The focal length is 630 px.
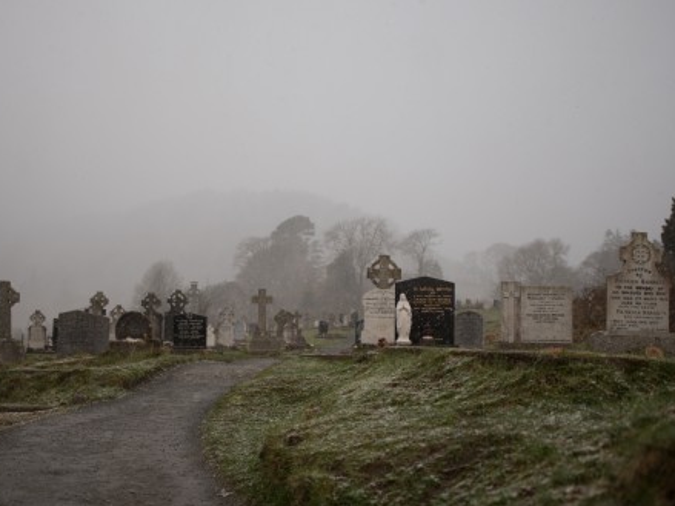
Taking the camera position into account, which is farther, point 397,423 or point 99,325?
point 99,325

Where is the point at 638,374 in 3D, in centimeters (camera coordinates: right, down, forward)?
(342, 141, 733)

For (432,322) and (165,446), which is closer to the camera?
(165,446)

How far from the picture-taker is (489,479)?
529 centimetres

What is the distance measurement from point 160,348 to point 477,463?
20894 mm

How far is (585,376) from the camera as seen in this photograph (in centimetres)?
756

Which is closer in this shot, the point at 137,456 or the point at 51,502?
the point at 51,502

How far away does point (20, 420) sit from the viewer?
40.6 feet

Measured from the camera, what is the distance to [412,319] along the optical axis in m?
19.8

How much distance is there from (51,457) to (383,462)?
19.3 ft

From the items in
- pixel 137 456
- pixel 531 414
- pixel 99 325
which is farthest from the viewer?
pixel 99 325

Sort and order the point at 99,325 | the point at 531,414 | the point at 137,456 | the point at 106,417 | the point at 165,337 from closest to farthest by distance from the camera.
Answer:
the point at 531,414, the point at 137,456, the point at 106,417, the point at 99,325, the point at 165,337

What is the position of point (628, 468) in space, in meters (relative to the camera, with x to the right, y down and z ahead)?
(1.90, 1.42, 4.15)

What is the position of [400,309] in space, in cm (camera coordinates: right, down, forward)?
(186, 177, 1908)

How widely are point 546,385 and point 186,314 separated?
20463 mm

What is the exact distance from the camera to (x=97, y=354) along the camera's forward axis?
23.9 metres

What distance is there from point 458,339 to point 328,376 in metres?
9.26

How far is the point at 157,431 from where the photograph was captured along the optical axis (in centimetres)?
1170

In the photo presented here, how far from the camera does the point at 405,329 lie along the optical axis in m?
18.9

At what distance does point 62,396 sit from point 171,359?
6119 millimetres

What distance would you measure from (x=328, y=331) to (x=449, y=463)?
134 ft

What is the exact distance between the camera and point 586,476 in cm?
465

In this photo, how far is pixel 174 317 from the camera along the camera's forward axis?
2677cm
